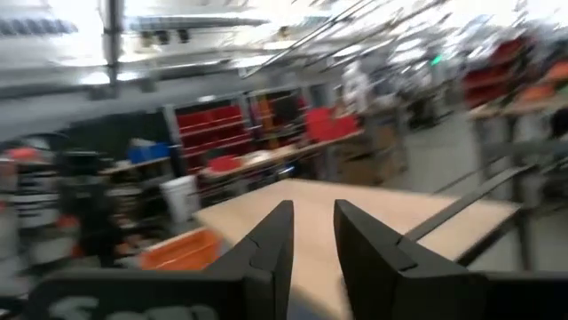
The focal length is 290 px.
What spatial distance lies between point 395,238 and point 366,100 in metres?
3.699

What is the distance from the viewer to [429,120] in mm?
4746

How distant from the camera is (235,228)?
391 millimetres

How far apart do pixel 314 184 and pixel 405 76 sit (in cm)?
482.5

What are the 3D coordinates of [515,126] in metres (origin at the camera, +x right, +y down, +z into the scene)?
(2.076, -0.315, 2.566)

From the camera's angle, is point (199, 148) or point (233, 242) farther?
point (199, 148)

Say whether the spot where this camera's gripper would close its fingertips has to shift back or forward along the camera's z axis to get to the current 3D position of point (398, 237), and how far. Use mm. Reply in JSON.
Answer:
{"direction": "back", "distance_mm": 36}

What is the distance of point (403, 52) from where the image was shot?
4.652 metres

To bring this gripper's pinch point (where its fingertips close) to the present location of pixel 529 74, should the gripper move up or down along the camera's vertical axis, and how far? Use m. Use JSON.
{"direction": "up", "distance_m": 0.775}

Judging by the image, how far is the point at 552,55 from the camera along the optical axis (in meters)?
2.344

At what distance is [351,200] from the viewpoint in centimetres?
38.5

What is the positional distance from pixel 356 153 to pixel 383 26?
87.01 inches

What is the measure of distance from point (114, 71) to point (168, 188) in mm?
1729

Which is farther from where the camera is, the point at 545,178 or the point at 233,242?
the point at 545,178

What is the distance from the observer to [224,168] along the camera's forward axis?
2.693 metres

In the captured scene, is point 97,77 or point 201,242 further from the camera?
point 97,77

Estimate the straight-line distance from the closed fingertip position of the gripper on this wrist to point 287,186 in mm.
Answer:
440

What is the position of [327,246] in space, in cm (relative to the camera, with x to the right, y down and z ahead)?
(4.0, 8.0, 27.1)

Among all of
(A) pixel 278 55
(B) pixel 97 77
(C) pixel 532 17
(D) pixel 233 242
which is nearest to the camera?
(D) pixel 233 242

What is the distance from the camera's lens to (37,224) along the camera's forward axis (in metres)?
2.141

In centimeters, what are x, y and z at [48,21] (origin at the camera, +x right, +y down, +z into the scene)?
(-240.7, -142.0, 289.7)

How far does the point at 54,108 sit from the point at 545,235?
205.83 inches

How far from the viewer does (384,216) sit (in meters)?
0.307

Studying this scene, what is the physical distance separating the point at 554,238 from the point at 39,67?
5241 mm

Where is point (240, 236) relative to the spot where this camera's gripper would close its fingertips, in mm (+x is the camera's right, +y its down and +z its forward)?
(-65, 74, 245)

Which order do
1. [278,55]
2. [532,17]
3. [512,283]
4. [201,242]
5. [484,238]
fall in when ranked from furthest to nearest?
[278,55] > [532,17] > [201,242] > [484,238] > [512,283]

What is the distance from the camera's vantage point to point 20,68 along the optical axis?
3346 millimetres
